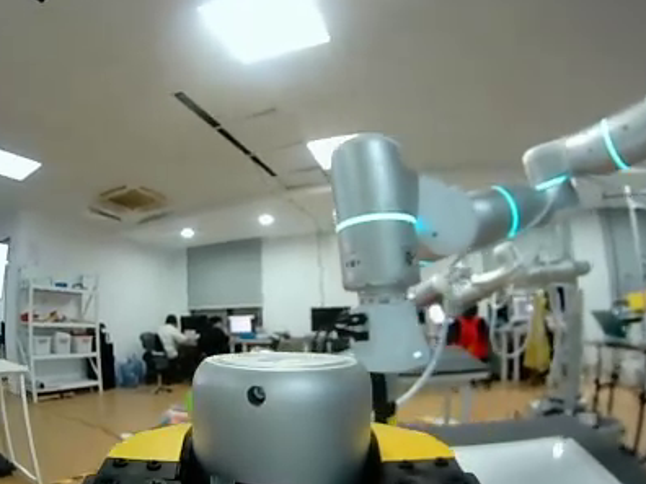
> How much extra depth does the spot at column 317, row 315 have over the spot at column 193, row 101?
From the viewpoint, the spot at column 317, row 315 is farther than the spot at column 193, row 101 by approximately 7.9 ft.
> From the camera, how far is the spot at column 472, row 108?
The spot at column 472, row 108 is at a depth of 8.7 ft.
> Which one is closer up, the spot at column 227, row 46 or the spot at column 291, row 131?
Between the spot at column 291, row 131 and the spot at column 227, row 46, the nearer to the camera turns out to be the spot at column 227, row 46.
